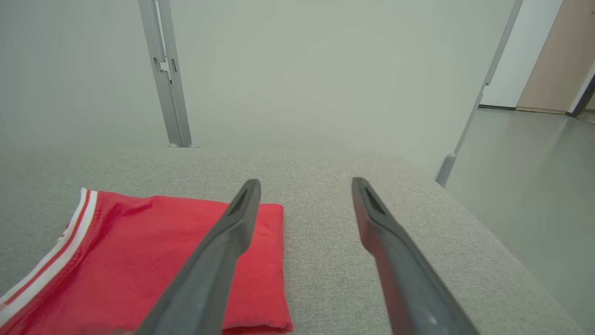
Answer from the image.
In this picture, how far from the camera is point x=45, y=98?

66.9 cm.

Say which is nearer to the lens: point x=46, y=17 or point x=416, y=193.

Point x=416, y=193.

I'd like the distance from the camera to point x=481, y=302.

21.8 cm.

